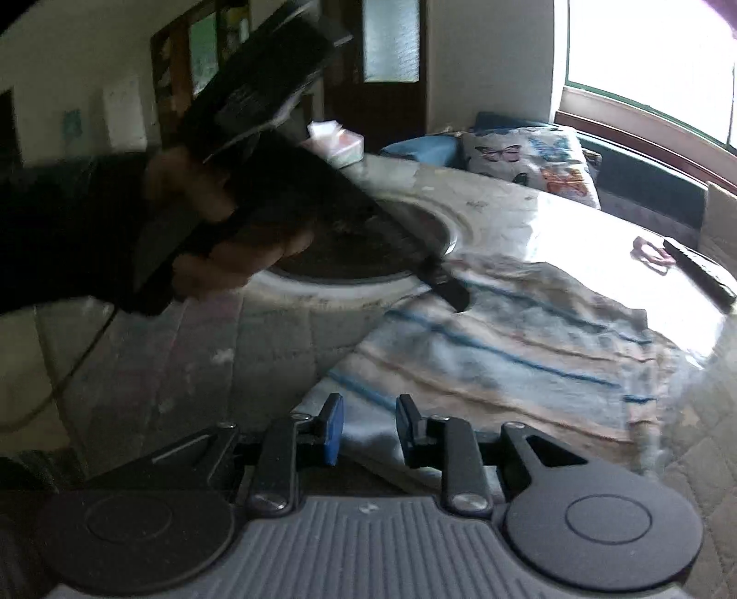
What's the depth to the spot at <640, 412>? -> About 155 mm
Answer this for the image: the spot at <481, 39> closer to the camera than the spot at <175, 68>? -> Yes
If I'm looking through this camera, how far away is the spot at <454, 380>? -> About 197 mm
